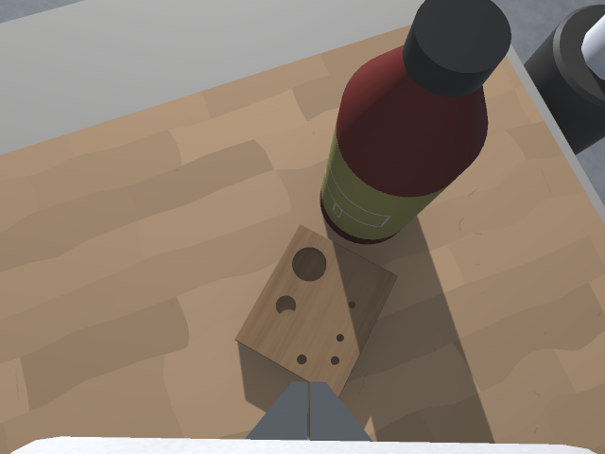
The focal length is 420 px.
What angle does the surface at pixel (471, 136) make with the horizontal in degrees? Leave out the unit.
61

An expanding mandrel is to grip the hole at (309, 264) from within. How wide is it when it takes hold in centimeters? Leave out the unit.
2

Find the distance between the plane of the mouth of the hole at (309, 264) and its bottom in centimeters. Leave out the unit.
1

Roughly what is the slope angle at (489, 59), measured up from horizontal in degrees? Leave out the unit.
0

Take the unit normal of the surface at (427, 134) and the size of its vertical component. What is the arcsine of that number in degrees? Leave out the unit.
29

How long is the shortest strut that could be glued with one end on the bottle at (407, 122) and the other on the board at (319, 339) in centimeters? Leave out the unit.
1

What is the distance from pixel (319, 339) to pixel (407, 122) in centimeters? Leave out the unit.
14

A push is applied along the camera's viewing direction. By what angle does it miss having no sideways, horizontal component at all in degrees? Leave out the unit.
15

